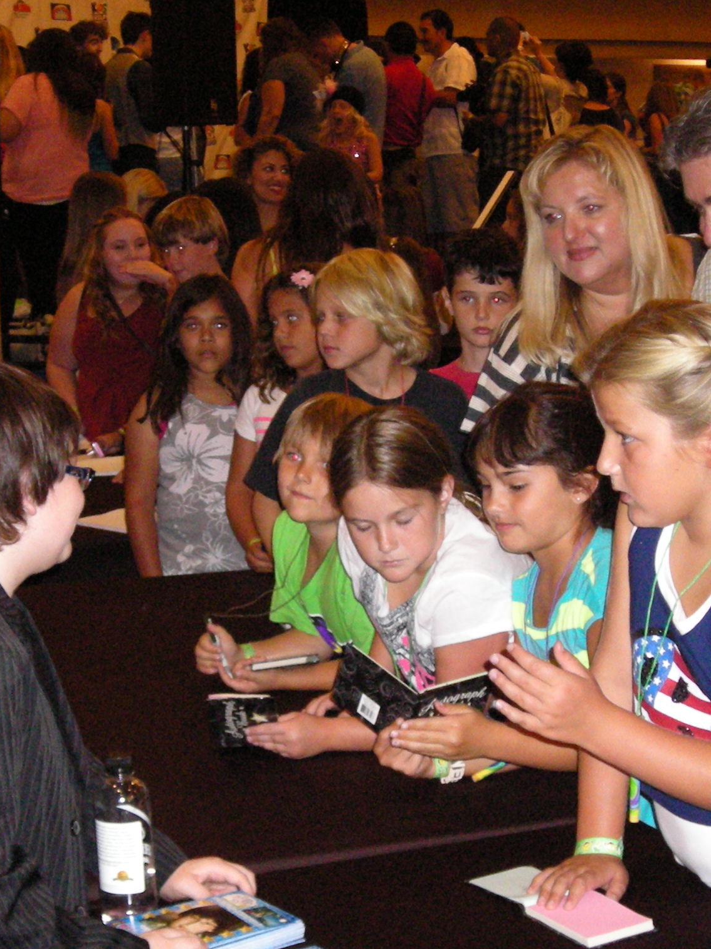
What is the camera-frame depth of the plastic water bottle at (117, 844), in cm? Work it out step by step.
Edges: (119, 755), (130, 914)
Real size parallel to the image plane ~ 20.3 cm
Size in the image = sqrt((130 - 119)**2 + (914 - 755)**2) = 159 px
Focal length ~ 1400 px
Distance = focal length * real size / size in the image = 1400 * 20.3 / 159 = 178.7 cm
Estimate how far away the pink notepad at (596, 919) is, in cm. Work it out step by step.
Edges: (525, 904), (653, 928)
Real size parallel to the image plane ~ 15.9 cm
Size in the image = sqrt((653 - 525)**2 + (928 - 904)**2) = 130 px
Distance = focal length * real size / size in the image = 1400 * 15.9 / 130 = 171.2 cm
